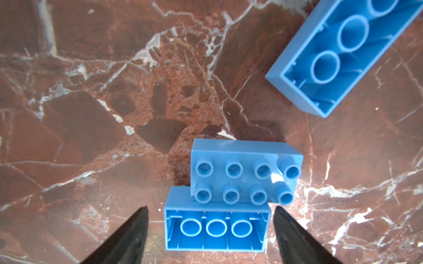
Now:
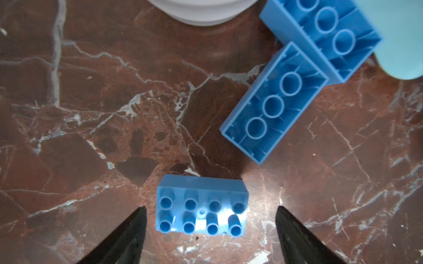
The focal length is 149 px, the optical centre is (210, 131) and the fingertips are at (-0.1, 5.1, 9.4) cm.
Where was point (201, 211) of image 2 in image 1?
[243, 178]
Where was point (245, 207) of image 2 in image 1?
[299, 171]
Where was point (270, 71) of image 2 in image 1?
out of view
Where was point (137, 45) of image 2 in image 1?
out of view
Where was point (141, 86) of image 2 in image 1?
[160, 22]
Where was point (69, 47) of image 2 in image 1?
out of view
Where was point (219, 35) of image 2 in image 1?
out of view
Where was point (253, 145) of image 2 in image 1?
[311, 95]
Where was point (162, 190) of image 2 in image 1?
[199, 155]
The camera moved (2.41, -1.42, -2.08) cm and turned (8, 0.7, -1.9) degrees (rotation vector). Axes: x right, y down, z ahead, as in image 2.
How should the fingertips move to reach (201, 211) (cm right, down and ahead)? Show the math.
In image 1: (243, 178)
Lens distortion: small
Corrected for the turn = (243, 178) rotated by (-8, -0.7, 1.9) degrees = (241, 203)
Shift in x = 241 − 201 = 40 px
Pixels from centre = 241 − 210 = 31 px
Depth = (focal length × move right − pixels from centre × move ahead) ÷ shift = (149 × 2.41 − 31 × (-2.08)) ÷ 40 = (359.09 − (-64.48)) ÷ 40 = 423.57 ÷ 40 = 10.6 cm
Right of the camera ≈ -0.7 cm
Down from the camera ≈ 5.4 cm
From the fingertips = (right, down, depth) − fingertips = (-0.7, 5.4, 10.6) − (-0.1, 5.1, 9.4) = (-0.6, 0.3, 1.2) cm
Would the fingertips close on that exact spot? maybe
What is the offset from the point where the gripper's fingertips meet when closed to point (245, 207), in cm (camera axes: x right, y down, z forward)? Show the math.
In image 1: (299, 171)
Lens distortion: small
Corrected for the turn = (299, 171) rotated by (-8, -0.7, 1.9) degrees = (299, 197)
Shift in x = 299 − 245 = 54 px
Pixels from centre = 299 − 210 = 89 px
Depth = (focal length × move right − pixels from centre × move ahead) ÷ shift = (149 × 2.41 − 89 × (-2.08)) ÷ 54 = (359.09 − (-185.12)) ÷ 54 = 544.21 ÷ 54 = 10.1 cm
Right of the camera ≈ 2.4 cm
Down from the camera ≈ 4.8 cm
From the fingertips = (right, down, depth) − fingertips = (2.4, 4.8, 10.1) − (-0.1, 5.1, 9.4) = (2.5, -0.3, 0.7) cm
Would the fingertips close on that exact spot? maybe
